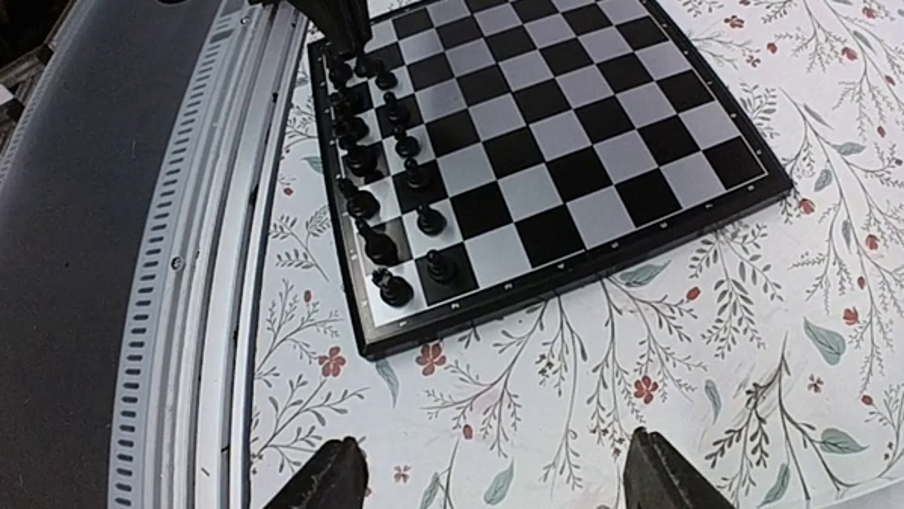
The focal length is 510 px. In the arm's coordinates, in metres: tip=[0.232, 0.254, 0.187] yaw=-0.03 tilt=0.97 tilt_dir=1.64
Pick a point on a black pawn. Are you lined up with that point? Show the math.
Black pawn: pixel (394, 289)
Where the gripper would land if it went straight down: (541, 464)
Offset right in the picture ≈ -0.075 m
Offset up in the picture ≈ 0.098 m
Picture right, in the arm's axes = (cos(yaw), sin(yaw)) = (cos(-0.03), sin(-0.03)) = (1.000, -0.030)
Picture up, in the arm's axes = (-sin(yaw), cos(yaw)) = (0.030, 1.000)
Move = offset right × picture right + offset up × picture up = -0.075 × (1.000, -0.030) + 0.098 × (0.030, 1.000) = (-0.072, 0.100) m
New position = tip + move = (0.232, 0.254) + (-0.072, 0.100) = (0.160, 0.354) m
Distance to move = √((-0.072)² + 0.100²) = 0.123 m
Lined up (within 0.02 m)? 0.123 ≥ 0.02, so no
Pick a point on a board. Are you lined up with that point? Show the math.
Board: pixel (584, 145)
Where the gripper would land if it went straight down: (541, 464)
Offset right in the picture ≈ 0.040 m
Offset up in the picture ≈ 0.187 m
Picture right, in the arm's axes = (cos(yaw), sin(yaw)) = (cos(-0.03), sin(-0.03)) = (1.000, -0.030)
Picture up, in the arm's axes = (-sin(yaw), cos(yaw)) = (0.030, 1.000)
Move = offset right × picture right + offset up × picture up = 0.040 × (1.000, -0.030) + 0.187 × (0.030, 1.000) = (0.046, 0.186) m
New position = tip + move = (0.232, 0.254) + (0.046, 0.186) = (0.278, 0.440) m
Distance to move = √(0.046² + 0.186²) = 0.192 m
Lined up (within 0.02 m)? 0.192 ≥ 0.02, so no
